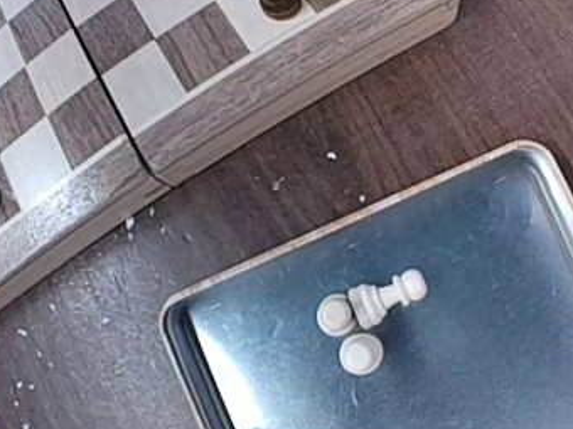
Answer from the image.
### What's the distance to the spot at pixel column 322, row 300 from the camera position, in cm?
That's 22.1 centimeters.

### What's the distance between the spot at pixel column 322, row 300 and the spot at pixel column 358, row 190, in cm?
They're about 4.6 centimeters apart.

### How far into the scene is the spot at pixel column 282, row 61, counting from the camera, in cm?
It's about 21.4 centimeters away.

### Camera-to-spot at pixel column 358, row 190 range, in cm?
Depth: 22.7 centimeters.

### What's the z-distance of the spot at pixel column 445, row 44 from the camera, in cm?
It's 23.0 centimeters away.

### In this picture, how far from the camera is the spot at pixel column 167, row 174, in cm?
Roughly 22.4 centimeters.

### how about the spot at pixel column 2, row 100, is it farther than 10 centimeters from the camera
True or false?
true

